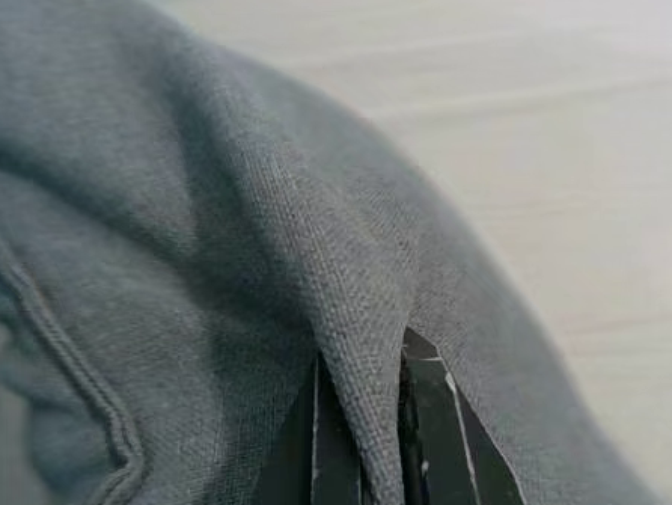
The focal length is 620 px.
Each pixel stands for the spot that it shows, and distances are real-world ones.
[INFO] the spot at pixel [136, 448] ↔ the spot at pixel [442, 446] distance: 2.3 inches.
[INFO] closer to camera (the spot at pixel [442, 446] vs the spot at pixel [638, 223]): The spot at pixel [442, 446].
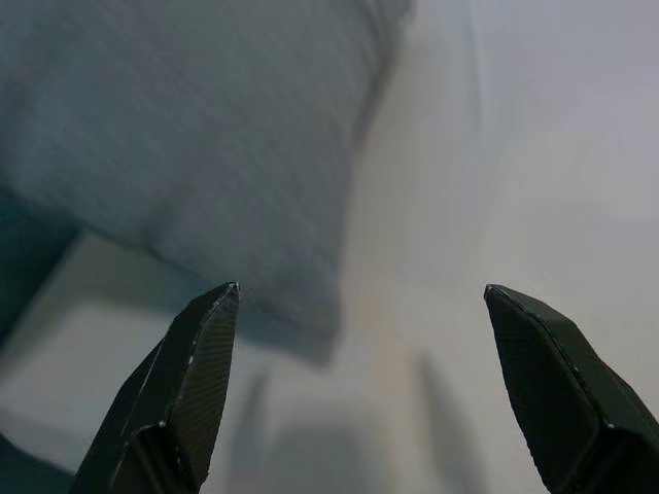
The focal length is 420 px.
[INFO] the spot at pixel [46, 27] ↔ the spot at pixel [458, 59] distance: 11.7 inches.
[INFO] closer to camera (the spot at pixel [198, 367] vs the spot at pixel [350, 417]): The spot at pixel [198, 367].
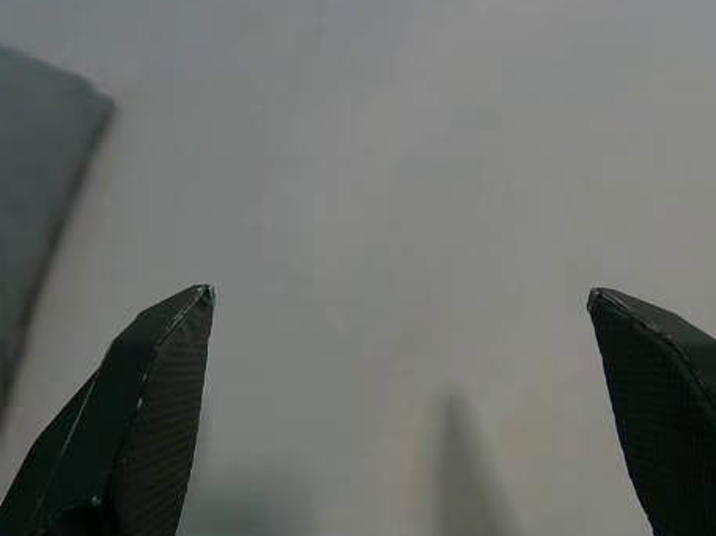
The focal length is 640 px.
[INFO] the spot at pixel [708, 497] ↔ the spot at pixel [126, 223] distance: 9.0 inches.
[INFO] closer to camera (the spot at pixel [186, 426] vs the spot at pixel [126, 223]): The spot at pixel [186, 426].
